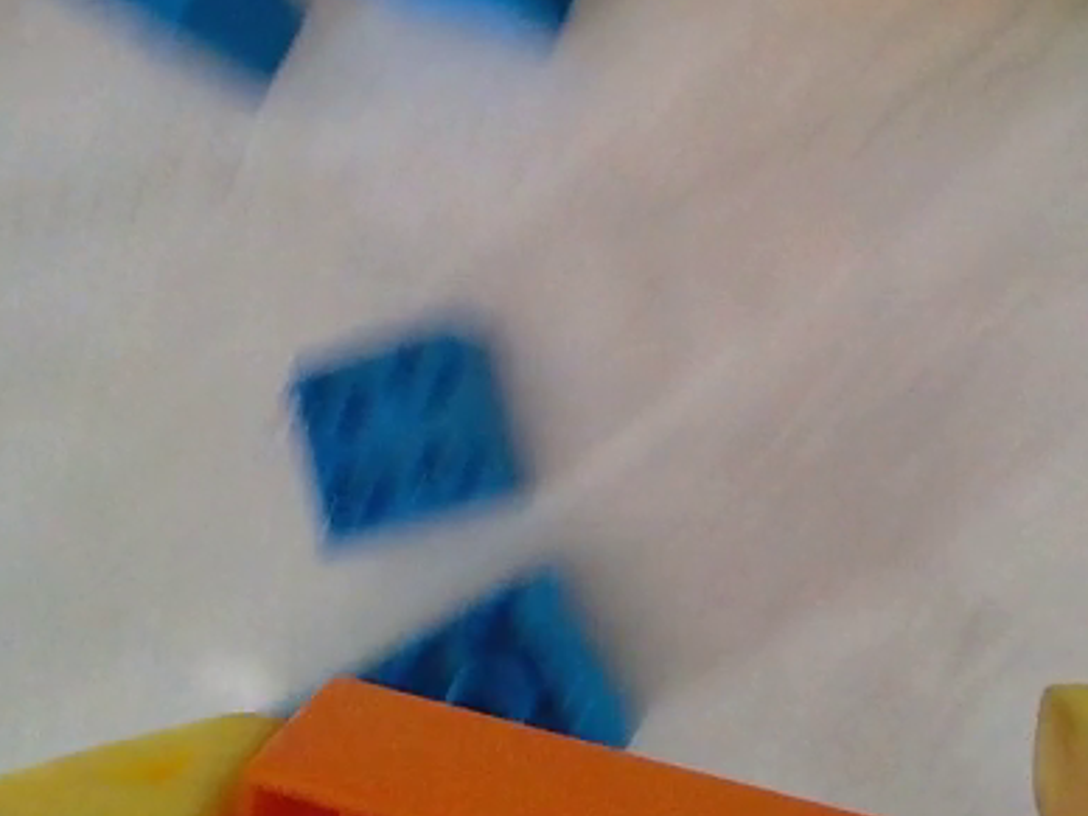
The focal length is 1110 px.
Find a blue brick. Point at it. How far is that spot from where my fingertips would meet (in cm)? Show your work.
Where the fingertips would meet: pixel (652, 755), depth: about 9.3 cm
Blue brick: pixel (408, 427), depth: about 17.8 cm
Forward = object depth - fingertip depth = 17.8 - 9.3 = 8.5 cm
Right of the fingertips: about -3.8 cm
Down from the fingertips: about -2.1 cm
Straight-line distance = sqrt(forward^2 + right^2 + down^2) = sqrt(8.5^2 + (-3.8)^2 + (-2.1)^2) = 9.5 cm
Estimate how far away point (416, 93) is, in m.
0.205
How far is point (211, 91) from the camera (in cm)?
21.3
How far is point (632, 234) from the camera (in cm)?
19.5
